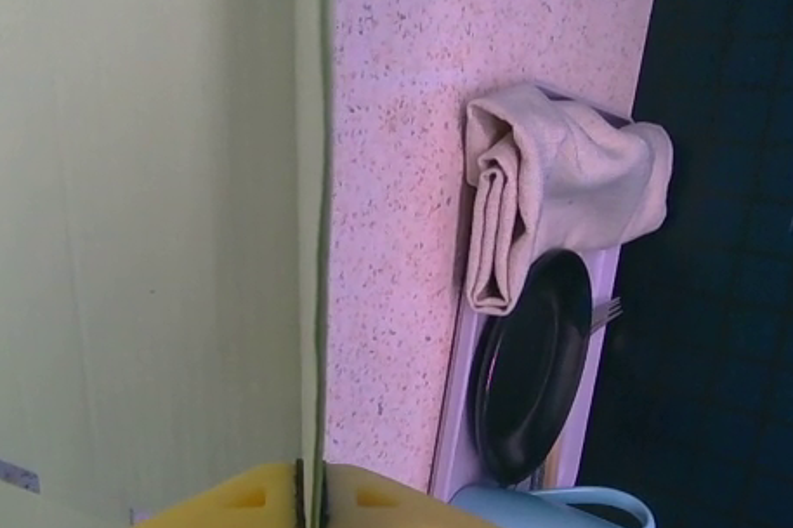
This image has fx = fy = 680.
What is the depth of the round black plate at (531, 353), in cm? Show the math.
Actual size ≈ 14.2 cm
Edges: (496, 480), (559, 251)
Size in the image = √((559 - 496)² + (480 - 251)²) = 238 px
Depth = focal length · actual size / size in the image = 680 · 14.2 / 238 = 40.6 cm
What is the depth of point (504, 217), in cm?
32.0
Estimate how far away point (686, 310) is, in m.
0.501
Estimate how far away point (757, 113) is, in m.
0.474
